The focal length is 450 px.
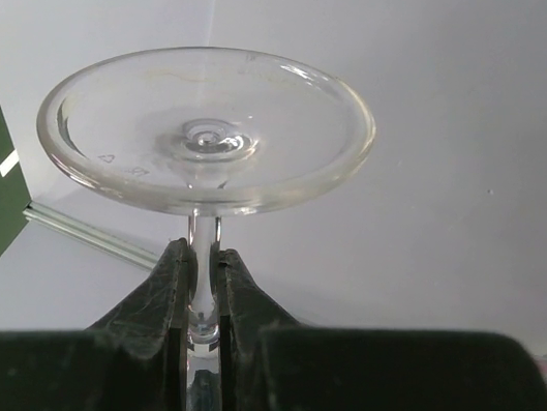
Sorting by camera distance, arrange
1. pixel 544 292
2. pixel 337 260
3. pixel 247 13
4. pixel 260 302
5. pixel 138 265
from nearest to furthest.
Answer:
pixel 260 302 < pixel 247 13 < pixel 544 292 < pixel 337 260 < pixel 138 265

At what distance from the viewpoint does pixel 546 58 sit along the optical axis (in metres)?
0.403

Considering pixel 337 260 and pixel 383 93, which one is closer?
pixel 383 93

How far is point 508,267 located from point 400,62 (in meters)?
0.323

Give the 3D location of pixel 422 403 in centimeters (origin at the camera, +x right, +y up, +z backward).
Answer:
(1.0, -1.4, -3.3)

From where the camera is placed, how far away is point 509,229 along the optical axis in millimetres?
558

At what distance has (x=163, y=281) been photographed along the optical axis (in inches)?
4.19

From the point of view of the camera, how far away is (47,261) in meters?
0.852

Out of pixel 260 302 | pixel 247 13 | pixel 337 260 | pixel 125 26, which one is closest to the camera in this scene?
pixel 260 302

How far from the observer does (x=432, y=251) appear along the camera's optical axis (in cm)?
63.1

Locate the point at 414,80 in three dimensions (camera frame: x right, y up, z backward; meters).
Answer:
(0.134, 0.121, -0.453)

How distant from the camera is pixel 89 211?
0.854m

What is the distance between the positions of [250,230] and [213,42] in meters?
0.331

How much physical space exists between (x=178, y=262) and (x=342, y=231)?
55.5 cm

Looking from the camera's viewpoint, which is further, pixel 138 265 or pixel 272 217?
pixel 138 265

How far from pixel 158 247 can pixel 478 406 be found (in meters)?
0.876

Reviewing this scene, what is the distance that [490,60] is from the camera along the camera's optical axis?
1.368 ft

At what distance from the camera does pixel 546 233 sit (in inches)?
21.47

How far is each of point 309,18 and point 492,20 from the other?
154 millimetres

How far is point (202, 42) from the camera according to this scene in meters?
0.495

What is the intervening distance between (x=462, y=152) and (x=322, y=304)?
431mm

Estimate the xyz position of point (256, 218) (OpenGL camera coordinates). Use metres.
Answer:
(-0.028, -0.021, -0.707)

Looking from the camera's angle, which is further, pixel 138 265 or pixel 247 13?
pixel 138 265
